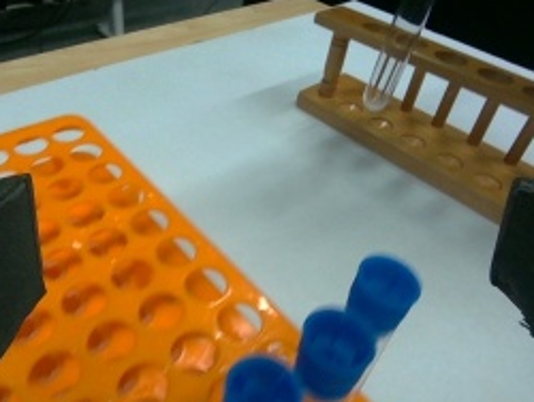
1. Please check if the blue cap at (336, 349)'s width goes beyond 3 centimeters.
no
